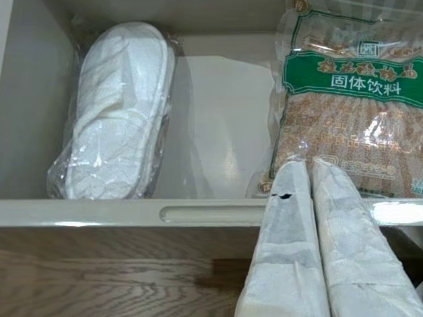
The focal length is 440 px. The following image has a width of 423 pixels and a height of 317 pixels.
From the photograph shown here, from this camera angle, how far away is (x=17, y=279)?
0.963m

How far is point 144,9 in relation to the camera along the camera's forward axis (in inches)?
22.67

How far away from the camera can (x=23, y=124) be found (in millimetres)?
490

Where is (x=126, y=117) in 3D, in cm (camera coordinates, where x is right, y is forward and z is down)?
(-9.4, 51.2, -4.5)

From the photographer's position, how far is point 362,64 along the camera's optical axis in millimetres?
533

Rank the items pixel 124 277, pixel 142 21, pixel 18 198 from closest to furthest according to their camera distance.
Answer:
pixel 18 198, pixel 142 21, pixel 124 277

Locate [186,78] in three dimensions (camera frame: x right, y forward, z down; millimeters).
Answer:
(-32, 605, -106)

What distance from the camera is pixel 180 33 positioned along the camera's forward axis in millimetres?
623

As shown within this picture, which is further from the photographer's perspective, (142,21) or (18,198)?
(142,21)

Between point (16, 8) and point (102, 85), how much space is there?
0.111 m

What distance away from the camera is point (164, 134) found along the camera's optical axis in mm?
561

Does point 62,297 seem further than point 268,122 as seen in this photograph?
Yes

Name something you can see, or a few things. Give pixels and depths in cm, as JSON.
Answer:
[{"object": "brown bag", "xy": [360, 104], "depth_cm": 50.0}]

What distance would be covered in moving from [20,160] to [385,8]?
43.8cm

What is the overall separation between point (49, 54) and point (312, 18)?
313 millimetres

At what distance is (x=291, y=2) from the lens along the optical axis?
1.719ft

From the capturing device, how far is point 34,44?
516 mm

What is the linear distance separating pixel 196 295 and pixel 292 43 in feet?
1.805
